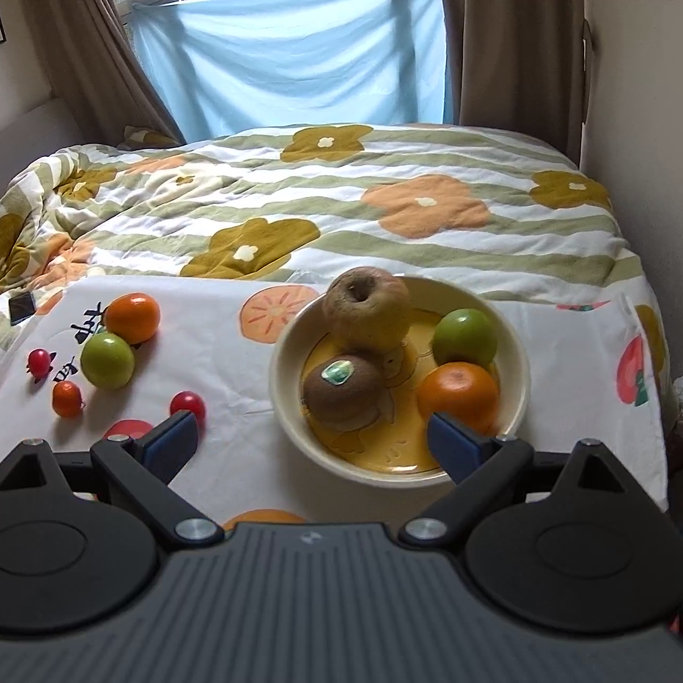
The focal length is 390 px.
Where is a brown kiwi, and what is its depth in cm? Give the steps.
Location: (344, 385)
Edge pixels: (306, 406), (379, 369)
Size in the image = √((379 − 306)² + (406 − 369)²) = 82 px
Physical size ≈ 6.0 cm
Depth = focal length × physical size ÷ size in the image = 390 × 6.0 ÷ 82 = 28.5 cm
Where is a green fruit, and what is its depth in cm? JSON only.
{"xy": [107, 359], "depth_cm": 33.6}
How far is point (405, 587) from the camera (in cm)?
4.4
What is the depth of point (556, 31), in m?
0.846
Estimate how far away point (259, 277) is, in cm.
73.5
